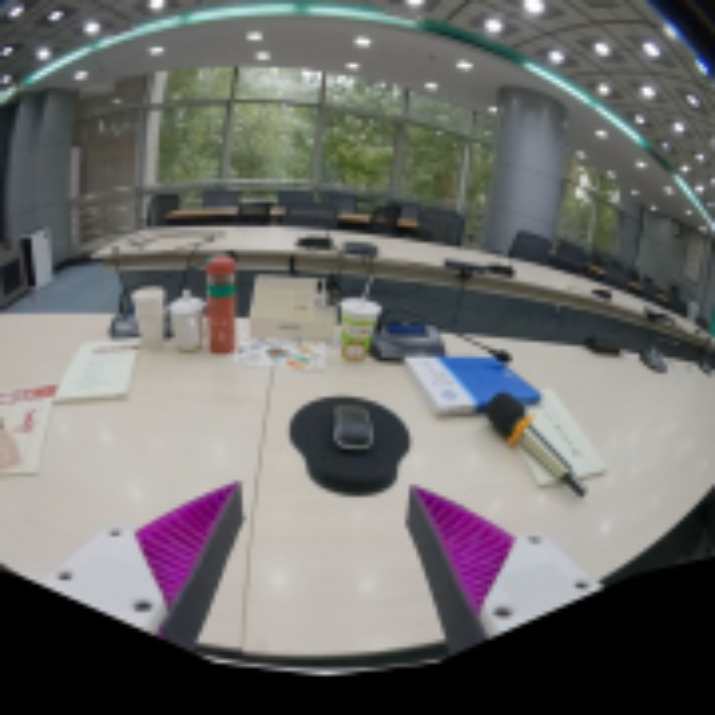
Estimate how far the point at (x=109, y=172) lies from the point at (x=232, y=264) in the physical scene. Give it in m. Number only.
5.44
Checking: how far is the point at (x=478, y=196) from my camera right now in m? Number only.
5.65
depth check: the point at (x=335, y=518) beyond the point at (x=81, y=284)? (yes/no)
no
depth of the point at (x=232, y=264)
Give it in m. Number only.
0.70
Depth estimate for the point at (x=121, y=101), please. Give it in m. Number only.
3.19
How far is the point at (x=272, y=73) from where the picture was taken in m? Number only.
3.82
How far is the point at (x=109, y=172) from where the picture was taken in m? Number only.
3.79
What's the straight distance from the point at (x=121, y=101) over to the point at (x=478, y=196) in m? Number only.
6.40
